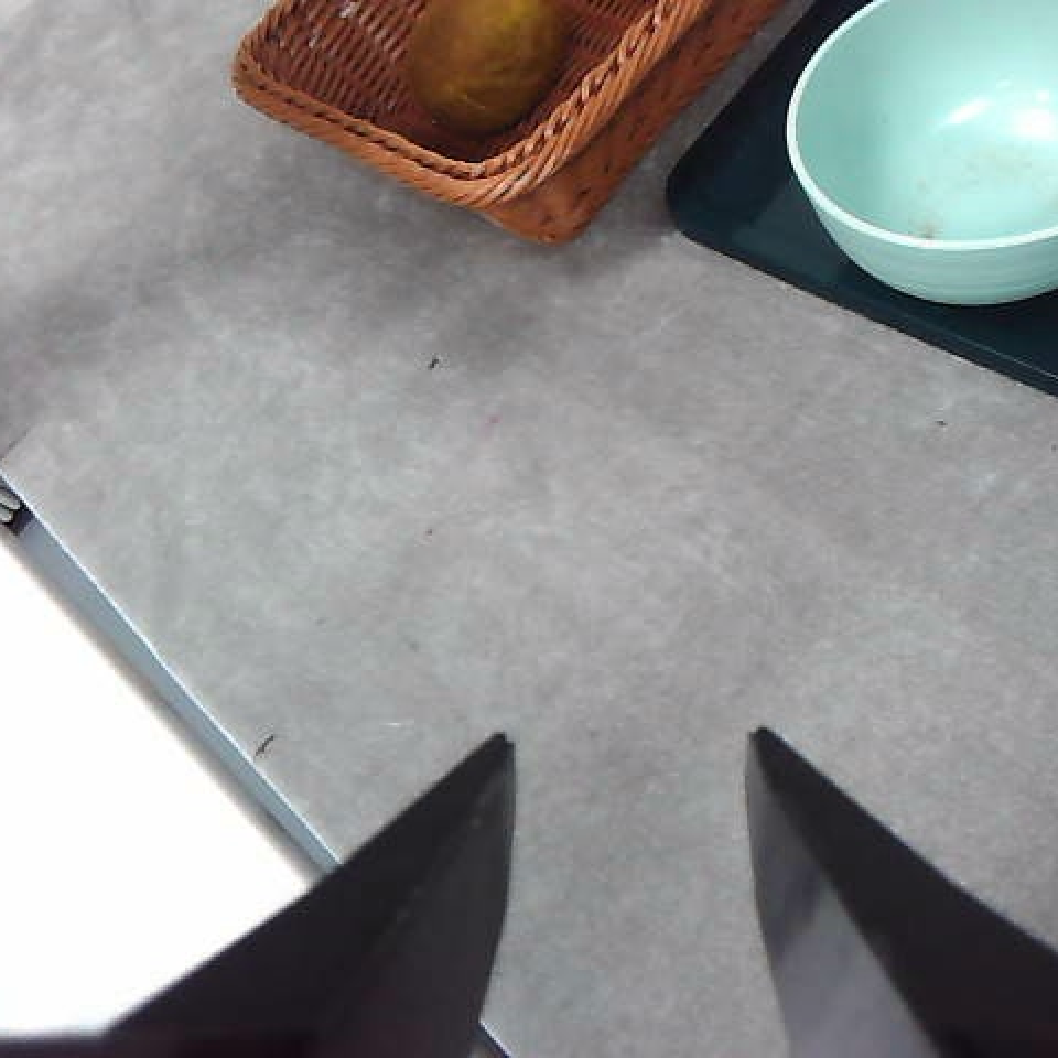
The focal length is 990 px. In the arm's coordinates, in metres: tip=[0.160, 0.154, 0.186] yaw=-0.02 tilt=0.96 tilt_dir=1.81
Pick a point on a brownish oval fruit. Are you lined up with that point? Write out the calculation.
Brownish oval fruit: pixel (490, 56)
Where the gripper would land if lowered vertically: (844, 959)
Error right in the image ~ -0.097 m
Error up in the image ~ 0.329 m
Image right, in the arm's axes = (cos(yaw), sin(yaw)) = (cos(-0.02), sin(-0.02)) = (1.000, -0.020)
Image up, in the arm's axes = (-sin(yaw), cos(yaw)) = (0.020, 1.000)
Move = error right * image right + error up * image up = -0.097 * (1.000, -0.020) + 0.329 * (0.020, 1.000) = (-0.090, 0.331) m
Target = tip + move = (0.160, 0.154) + (-0.090, 0.331) = (0.070, 0.485) m
Distance to move = sqrt((-0.090)**2 + 0.331**2) = 0.343 m
Lined up (within 0.02 m)? 0.343 >= 0.02, so no
